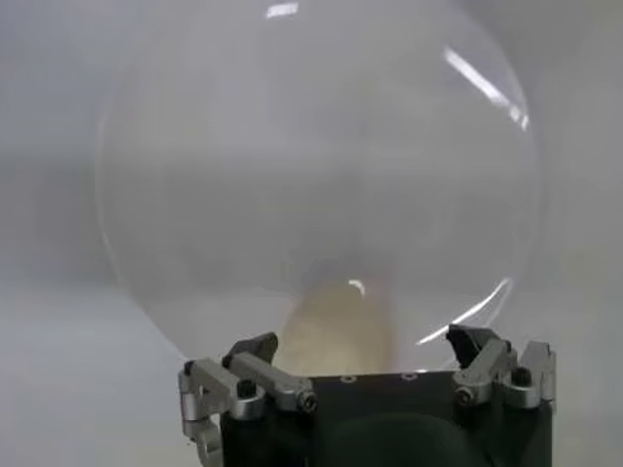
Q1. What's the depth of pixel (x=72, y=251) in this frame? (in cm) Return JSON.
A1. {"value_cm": 30.0}

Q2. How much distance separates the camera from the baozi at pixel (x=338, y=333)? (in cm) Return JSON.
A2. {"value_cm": 31.7}

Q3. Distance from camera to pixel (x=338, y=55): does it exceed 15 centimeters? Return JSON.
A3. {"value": true}

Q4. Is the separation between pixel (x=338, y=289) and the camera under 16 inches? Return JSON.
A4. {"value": true}

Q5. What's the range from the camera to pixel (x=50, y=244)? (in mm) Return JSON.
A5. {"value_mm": 299}

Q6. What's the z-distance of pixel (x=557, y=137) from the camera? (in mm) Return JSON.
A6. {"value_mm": 337}

